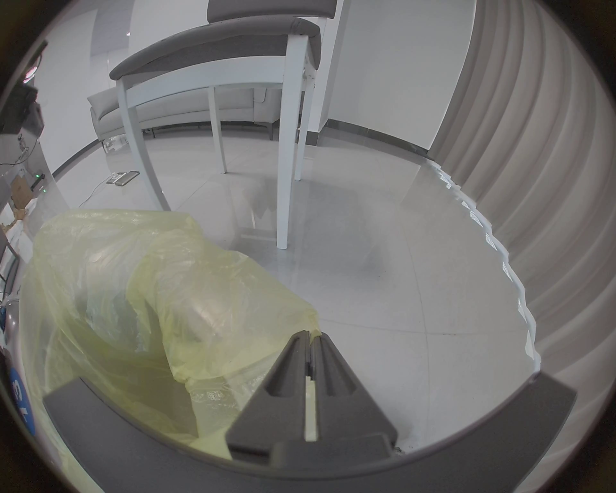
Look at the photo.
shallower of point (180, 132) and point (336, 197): Point (336, 197)
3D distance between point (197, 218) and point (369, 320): 22.2 inches
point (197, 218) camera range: 18.4 inches
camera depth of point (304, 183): 26.0 inches
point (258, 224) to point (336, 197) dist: 12.4 inches
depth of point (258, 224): 18.9 inches
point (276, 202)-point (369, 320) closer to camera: Point (369, 320)
